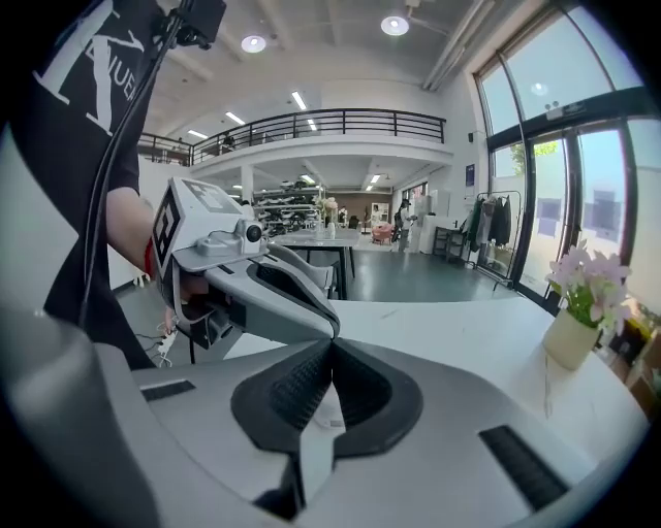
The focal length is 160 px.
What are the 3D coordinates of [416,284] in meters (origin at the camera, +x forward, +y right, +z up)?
(2.174, 1.264, -0.322)

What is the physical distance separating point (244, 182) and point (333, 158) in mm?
2561

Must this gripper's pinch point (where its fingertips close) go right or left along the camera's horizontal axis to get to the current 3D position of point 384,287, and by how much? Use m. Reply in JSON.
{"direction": "right", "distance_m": 0.734}

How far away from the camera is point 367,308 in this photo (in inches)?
12.05

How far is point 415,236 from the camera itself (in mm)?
4170

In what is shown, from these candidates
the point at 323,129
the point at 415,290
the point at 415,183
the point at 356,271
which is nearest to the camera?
the point at 415,290

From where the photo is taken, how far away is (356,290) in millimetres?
2049

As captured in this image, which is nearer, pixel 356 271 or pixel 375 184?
pixel 356 271

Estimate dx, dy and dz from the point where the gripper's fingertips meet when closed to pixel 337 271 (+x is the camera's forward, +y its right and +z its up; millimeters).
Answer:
(912, 37, -6)

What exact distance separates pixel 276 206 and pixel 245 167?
4.880 ft

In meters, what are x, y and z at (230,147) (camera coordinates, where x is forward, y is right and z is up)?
(3.777, -3.240, 3.663)

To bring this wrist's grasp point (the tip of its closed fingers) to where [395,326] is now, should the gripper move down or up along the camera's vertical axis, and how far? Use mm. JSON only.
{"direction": "down", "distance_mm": 59}

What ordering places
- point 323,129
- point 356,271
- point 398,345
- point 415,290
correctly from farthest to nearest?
point 323,129
point 356,271
point 415,290
point 398,345

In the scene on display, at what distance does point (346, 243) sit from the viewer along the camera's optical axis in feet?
3.496

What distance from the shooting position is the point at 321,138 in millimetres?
3172

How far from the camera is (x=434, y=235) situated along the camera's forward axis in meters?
3.518

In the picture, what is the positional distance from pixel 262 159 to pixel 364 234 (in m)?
4.033

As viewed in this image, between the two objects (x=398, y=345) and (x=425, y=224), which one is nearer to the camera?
(x=398, y=345)

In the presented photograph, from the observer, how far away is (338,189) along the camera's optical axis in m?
5.351

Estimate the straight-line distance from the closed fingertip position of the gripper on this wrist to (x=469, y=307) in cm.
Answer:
36.1

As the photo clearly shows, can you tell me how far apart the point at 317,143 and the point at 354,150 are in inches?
36.05

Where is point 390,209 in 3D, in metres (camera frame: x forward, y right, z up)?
(5.210, 2.071, 1.886)

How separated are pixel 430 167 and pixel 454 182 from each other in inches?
46.15

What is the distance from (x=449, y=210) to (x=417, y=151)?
5.506ft

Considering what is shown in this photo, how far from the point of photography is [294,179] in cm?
548.4

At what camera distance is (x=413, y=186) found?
456.4 centimetres

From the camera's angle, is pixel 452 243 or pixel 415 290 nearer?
pixel 415 290
